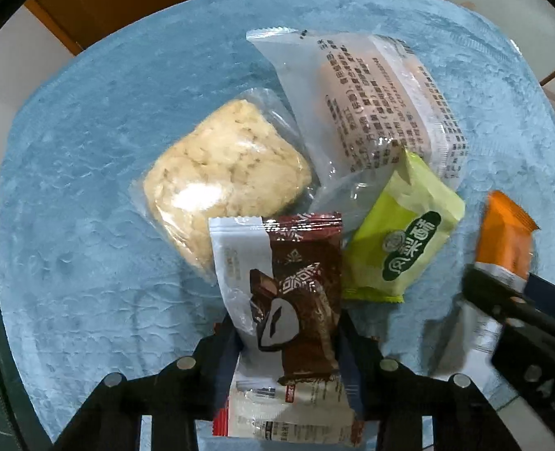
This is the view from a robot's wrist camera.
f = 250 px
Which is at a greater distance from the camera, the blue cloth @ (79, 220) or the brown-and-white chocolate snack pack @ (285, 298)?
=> blue cloth
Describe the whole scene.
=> Several small wrapped packets, in colours including brown and white, green, pale yellow and orange, lie on a blue surface. Most are clustered together in the middle, with another off to the right. Black gripper fingers reach in from the bottom edge, on either side of the brown-and-white packet.
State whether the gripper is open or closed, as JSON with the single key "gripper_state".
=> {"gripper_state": "open"}
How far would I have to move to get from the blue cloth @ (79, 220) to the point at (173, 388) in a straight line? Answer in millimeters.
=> 99
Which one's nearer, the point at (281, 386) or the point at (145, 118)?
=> point at (281, 386)
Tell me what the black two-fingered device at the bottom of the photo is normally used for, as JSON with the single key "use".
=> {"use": "grasping and picking up objects"}
